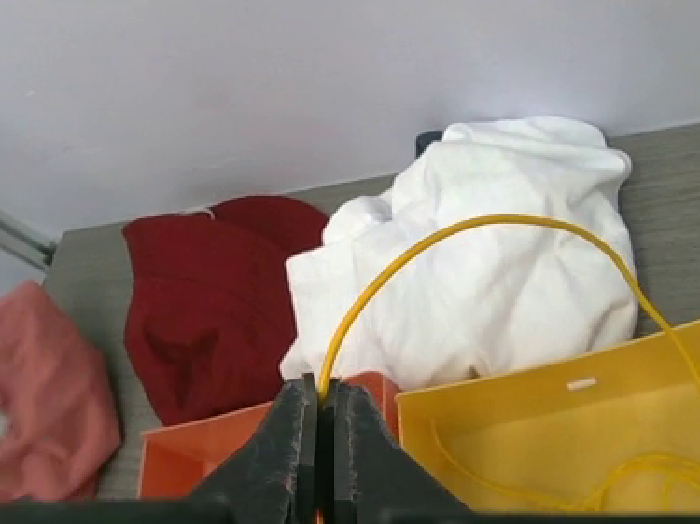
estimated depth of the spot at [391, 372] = 407 mm
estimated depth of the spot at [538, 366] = 343 mm
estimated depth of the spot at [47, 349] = 582 mm
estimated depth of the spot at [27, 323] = 589 mm
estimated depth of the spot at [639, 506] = 350 mm
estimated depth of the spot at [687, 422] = 356 mm
